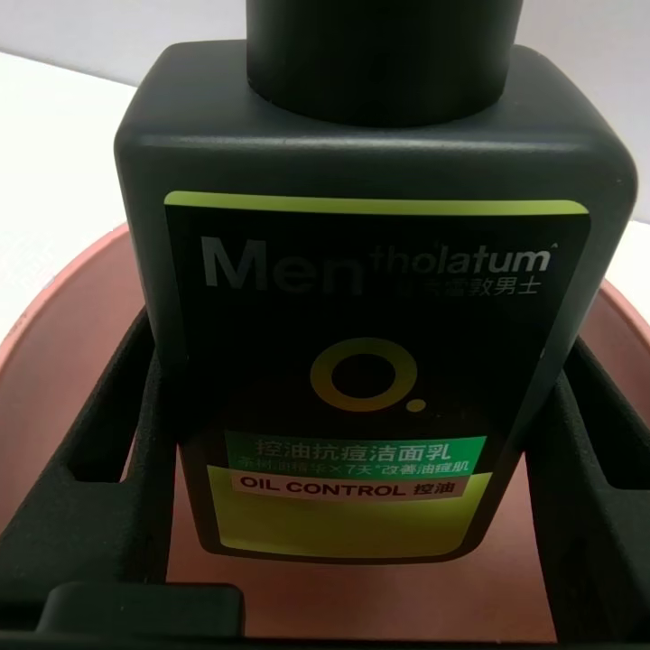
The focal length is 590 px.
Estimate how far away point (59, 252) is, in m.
0.246
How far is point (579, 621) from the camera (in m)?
0.081
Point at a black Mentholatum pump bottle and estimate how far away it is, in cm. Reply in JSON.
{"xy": [376, 170], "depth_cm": 6.5}
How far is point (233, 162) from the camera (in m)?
0.066
